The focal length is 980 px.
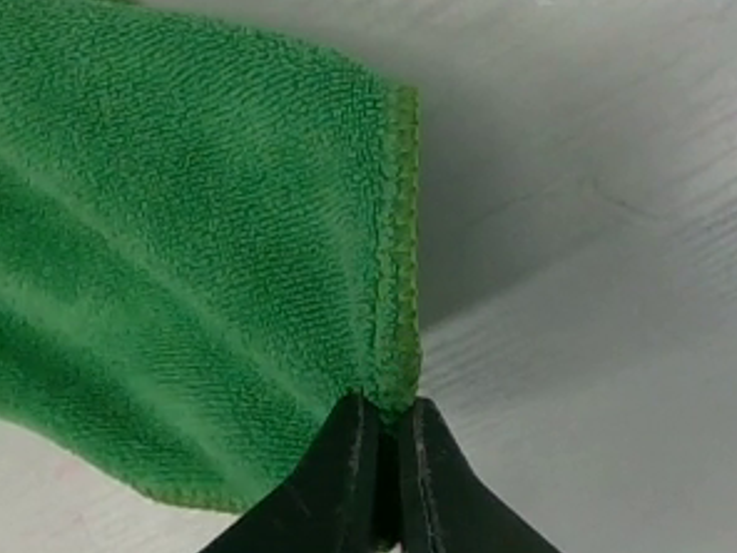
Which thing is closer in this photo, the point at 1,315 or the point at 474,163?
the point at 474,163

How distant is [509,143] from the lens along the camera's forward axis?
0.18 meters

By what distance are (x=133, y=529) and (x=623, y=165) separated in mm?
136

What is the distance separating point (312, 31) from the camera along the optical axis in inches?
7.12

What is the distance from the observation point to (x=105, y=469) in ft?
0.68

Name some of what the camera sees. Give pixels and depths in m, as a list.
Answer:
- hem [394, 265]: 0.162 m

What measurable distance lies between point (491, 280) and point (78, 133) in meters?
0.08

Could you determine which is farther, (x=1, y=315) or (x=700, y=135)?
(x=1, y=315)

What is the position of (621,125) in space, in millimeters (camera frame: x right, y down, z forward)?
(44, -26, 172)

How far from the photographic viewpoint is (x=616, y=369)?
0.606 feet

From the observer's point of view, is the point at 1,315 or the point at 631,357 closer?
the point at 631,357

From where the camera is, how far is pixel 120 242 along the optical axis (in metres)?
0.19

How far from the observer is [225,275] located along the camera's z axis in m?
0.18

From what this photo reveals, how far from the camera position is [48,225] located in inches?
7.71

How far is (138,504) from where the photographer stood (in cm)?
22.2

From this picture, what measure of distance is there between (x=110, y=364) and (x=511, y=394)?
8.1cm

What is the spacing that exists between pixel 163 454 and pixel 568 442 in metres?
0.08

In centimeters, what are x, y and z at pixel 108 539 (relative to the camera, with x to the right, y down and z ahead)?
(-6.0, 6.1, 22.7)
